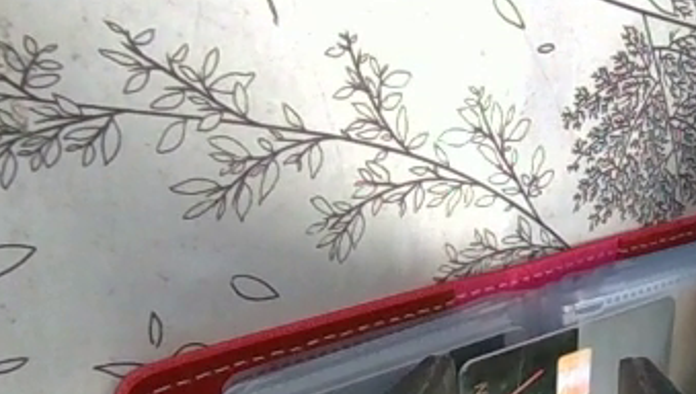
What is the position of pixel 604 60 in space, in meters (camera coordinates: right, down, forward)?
(0.049, -0.026, 0.165)

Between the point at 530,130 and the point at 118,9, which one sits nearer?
the point at 118,9

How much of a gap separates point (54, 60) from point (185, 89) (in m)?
0.016

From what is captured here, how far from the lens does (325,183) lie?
5.53 inches

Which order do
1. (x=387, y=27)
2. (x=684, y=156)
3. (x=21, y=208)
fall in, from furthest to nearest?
(x=684, y=156)
(x=387, y=27)
(x=21, y=208)

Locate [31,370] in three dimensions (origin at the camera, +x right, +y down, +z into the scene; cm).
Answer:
(-4.0, 2.3, 12.5)

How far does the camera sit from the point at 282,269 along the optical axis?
140 millimetres

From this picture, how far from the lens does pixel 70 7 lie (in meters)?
0.117

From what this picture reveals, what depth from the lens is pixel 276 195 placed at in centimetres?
13.7

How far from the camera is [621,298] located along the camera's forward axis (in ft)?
0.548

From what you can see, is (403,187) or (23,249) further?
(403,187)

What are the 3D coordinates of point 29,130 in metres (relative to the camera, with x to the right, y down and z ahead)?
(-0.037, -0.008, 0.118)

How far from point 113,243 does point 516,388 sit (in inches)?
2.83

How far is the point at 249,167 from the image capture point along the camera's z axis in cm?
13.4

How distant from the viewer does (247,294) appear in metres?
0.138

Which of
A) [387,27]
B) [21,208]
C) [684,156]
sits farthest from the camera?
[684,156]

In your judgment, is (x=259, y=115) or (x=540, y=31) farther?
(x=540, y=31)

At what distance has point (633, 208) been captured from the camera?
17.9 centimetres

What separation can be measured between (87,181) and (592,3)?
3.63 inches

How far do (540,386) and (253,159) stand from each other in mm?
67

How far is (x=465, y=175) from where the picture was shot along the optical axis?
0.505 feet

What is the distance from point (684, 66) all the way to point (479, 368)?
3.13 inches
